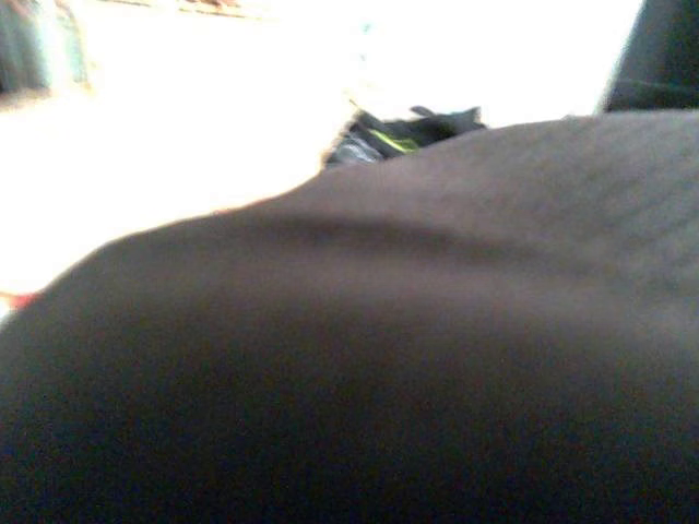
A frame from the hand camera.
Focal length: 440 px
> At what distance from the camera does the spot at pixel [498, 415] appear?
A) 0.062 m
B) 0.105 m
A
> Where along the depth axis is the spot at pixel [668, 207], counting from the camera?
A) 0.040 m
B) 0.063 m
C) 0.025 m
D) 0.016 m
B
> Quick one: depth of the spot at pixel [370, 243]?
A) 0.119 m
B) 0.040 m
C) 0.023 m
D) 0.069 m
D
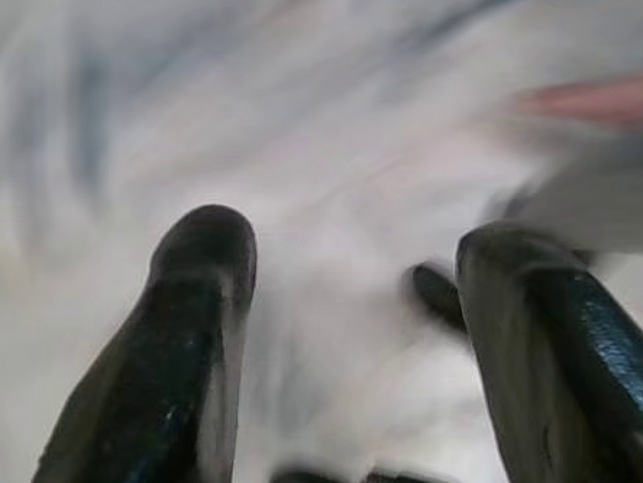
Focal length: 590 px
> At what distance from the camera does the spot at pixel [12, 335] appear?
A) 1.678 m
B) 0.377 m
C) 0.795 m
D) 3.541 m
C
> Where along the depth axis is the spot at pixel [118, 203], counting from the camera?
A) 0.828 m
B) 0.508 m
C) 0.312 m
A
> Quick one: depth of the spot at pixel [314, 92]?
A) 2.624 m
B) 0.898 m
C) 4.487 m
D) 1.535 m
B
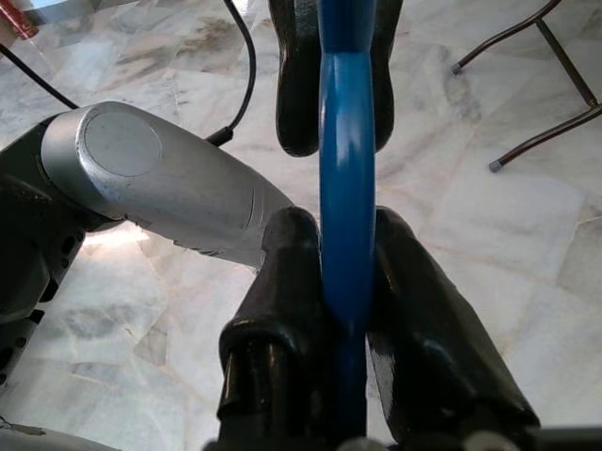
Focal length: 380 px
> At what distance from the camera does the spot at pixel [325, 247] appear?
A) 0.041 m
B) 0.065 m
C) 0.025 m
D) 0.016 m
B
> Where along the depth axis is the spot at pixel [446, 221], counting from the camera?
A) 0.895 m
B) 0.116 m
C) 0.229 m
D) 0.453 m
A
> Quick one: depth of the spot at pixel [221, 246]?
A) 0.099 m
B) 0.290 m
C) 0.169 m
B
